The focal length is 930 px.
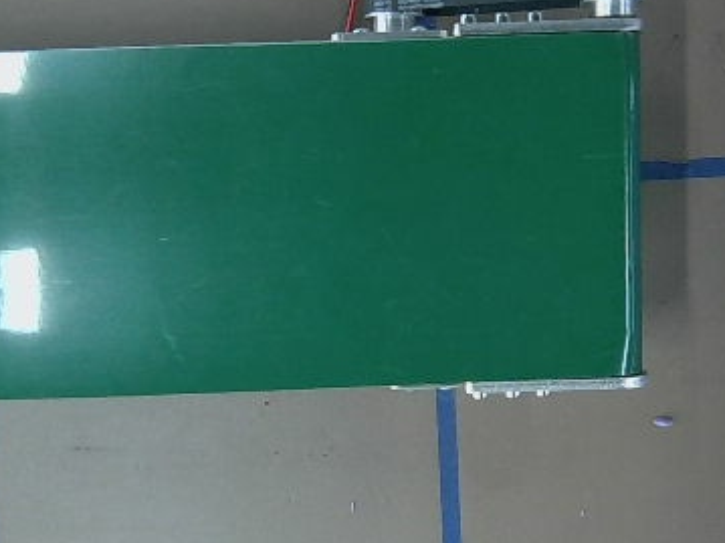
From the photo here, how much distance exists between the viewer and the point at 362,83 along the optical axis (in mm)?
400

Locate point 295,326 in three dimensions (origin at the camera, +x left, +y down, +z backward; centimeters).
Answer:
(2.9, 2.4, -41.4)

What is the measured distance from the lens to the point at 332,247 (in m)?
0.409

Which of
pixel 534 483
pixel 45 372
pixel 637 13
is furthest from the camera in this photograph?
pixel 534 483

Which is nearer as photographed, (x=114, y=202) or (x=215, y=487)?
(x=114, y=202)

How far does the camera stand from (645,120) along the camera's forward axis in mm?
460

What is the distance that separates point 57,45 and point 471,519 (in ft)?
1.049

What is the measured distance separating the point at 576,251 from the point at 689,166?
0.106 m

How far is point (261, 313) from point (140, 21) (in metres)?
0.166

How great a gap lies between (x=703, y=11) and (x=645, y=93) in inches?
1.94

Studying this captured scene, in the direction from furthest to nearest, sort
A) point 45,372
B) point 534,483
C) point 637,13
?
point 534,483 > point 45,372 > point 637,13

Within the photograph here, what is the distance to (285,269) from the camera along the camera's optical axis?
0.412 meters

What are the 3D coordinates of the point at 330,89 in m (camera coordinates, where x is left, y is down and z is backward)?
(0.013, -0.077, -0.402)

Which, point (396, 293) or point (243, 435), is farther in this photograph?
point (243, 435)

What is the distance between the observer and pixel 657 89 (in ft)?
1.503

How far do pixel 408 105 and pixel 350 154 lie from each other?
32 mm

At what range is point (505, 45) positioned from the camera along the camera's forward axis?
39.2cm

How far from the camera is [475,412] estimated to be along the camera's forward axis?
488mm

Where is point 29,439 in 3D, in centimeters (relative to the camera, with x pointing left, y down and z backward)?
(17.3, 8.8, -50.9)

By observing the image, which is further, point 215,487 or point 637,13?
point 215,487

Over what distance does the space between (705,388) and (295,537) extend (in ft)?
0.763

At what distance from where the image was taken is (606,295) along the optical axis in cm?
40.0

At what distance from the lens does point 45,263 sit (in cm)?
42.2
